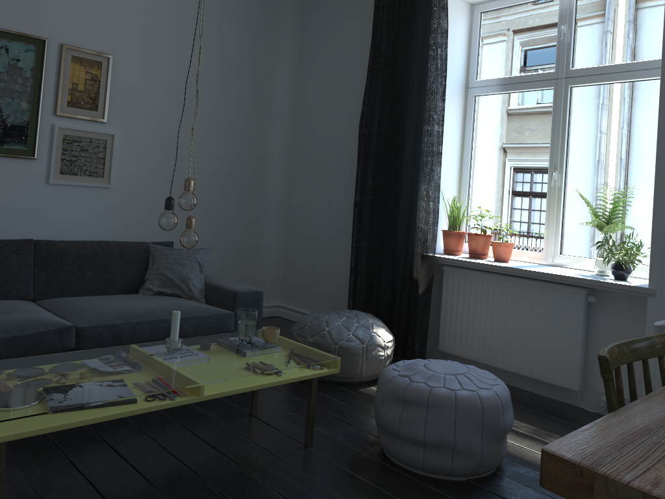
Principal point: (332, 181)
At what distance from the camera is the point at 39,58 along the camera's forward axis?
12.6 ft

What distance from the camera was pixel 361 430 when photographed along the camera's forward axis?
2.77 m

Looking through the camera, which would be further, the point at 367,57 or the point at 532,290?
the point at 367,57

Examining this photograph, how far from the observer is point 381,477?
2.32 meters

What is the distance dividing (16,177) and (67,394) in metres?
7.24

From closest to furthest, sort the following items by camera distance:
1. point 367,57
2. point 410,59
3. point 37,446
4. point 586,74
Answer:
point 37,446 < point 586,74 < point 410,59 < point 367,57

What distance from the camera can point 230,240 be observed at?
16.1ft

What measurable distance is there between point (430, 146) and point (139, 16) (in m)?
2.38

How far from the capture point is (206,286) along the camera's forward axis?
12.6ft

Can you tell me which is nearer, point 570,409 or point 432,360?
point 432,360

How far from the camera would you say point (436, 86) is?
13.1 ft

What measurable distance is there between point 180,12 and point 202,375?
7.55 meters

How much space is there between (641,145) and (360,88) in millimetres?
2143

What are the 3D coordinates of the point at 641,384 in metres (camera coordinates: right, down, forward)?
(1.70, 1.12, 3.13)

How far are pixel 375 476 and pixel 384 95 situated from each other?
2.75 metres

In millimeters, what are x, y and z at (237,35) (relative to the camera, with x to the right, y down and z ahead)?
(-815, -1249, 4899)

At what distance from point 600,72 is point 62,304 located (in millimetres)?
3684

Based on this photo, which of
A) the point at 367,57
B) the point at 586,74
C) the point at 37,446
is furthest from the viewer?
the point at 367,57

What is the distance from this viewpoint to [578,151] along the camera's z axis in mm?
3870

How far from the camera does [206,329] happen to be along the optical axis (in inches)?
134

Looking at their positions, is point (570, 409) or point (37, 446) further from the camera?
point (570, 409)

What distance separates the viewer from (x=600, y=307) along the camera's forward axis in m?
3.33

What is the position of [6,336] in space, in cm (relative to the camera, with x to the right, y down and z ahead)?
(-154, 73, 270)
